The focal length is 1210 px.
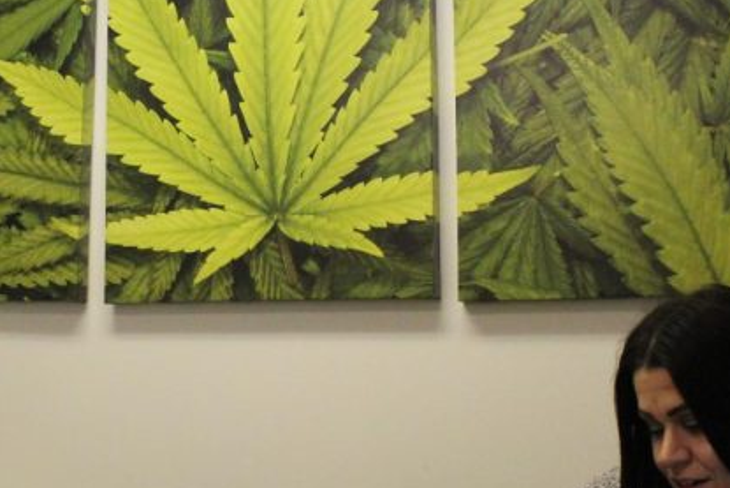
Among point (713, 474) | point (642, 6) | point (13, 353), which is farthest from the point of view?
point (13, 353)

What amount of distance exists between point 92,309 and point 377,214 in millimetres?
708

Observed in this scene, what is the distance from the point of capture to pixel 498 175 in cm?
237

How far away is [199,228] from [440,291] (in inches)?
20.8

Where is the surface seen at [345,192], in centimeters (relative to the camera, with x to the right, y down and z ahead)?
(-4, -10, 246)

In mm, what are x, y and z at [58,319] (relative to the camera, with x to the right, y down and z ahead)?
(-692, 173, 2707)

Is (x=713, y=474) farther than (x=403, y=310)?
No

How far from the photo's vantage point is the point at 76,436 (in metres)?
2.68

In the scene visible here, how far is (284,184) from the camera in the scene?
2.50 metres

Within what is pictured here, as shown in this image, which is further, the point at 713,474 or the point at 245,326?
the point at 245,326

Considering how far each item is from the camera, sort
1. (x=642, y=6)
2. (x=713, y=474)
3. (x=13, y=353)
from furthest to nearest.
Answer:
(x=13, y=353), (x=642, y=6), (x=713, y=474)

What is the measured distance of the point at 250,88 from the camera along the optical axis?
2538mm

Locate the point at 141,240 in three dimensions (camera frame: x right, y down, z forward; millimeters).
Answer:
(-482, -7, 2594)

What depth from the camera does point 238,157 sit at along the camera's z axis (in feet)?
8.32

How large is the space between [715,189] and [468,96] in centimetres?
48

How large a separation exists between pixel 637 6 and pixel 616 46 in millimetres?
83

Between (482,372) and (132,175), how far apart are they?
85cm

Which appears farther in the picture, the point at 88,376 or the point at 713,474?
the point at 88,376

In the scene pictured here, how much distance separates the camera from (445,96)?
2452mm

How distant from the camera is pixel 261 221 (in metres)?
2.51

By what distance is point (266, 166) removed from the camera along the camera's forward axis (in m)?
2.52

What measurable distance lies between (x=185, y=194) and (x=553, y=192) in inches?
30.2

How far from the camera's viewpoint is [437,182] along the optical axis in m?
2.43
